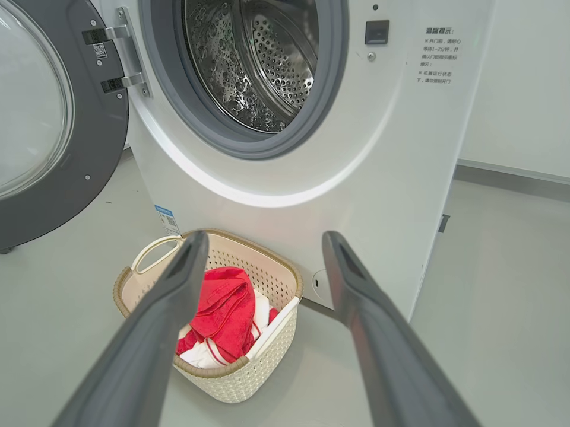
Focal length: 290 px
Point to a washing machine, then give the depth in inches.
[301, 196], 18.1 inches

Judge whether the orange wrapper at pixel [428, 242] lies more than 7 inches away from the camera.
This image doesn't seem to have an orange wrapper in it.

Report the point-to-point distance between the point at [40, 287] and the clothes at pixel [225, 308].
The distance is about 24.6 inches.

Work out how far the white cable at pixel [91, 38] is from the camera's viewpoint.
I can't tell, because I don't see any white cable.

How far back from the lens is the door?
The door sits about 19.1 inches away.

